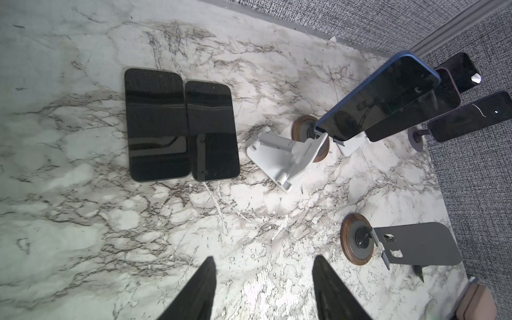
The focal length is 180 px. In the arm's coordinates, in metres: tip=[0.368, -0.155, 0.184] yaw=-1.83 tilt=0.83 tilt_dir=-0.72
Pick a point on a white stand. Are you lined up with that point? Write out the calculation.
White stand: pixel (283, 166)
Where the gripper would land if it went straight down: (205, 235)
Offset right in the image ≈ 0.124 m
Offset up in the image ≈ 0.103 m
Image right, in the arm's axes = (cos(yaw), sin(yaw)) = (cos(-1.83), sin(-1.83)) = (-0.256, -0.967)
Image up, in the arm's axes = (-sin(yaw), cos(yaw)) = (0.967, -0.256)
Move = offset right * image right + offset up * image up = 0.124 * (-0.256, -0.967) + 0.103 * (0.967, -0.256) = (0.068, -0.146) m
Goal = tip + move = (0.368, -0.155) + (0.068, -0.146) = (0.436, -0.301) m
Length of the move = sqrt(0.068^2 + (-0.146)^2) = 0.161 m
Lined up (within 0.02 m)? 0.161 >= 0.02, so no
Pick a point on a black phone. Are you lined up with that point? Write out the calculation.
Black phone: pixel (159, 156)
Where the gripper would land if it went straight down: (205, 235)
Offset right in the image ≈ -0.068 m
Offset up in the image ≈ 0.097 m
Image right, in the arm's axes = (cos(yaw), sin(yaw)) = (cos(-1.83), sin(-1.83)) = (-0.256, -0.967)
Image up, in the arm's axes = (-sin(yaw), cos(yaw)) = (0.967, -0.256)
Move = offset right * image right + offset up * image up = -0.068 * (-0.256, -0.967) + 0.097 * (0.967, -0.256) = (0.111, 0.041) m
Goal = tip + move = (0.368, -0.155) + (0.111, 0.041) = (0.479, -0.114) m
Length of the move = sqrt(0.111^2 + 0.041^2) = 0.118 m
Lined up (within 0.02 m)? 0.118 >= 0.02, so no
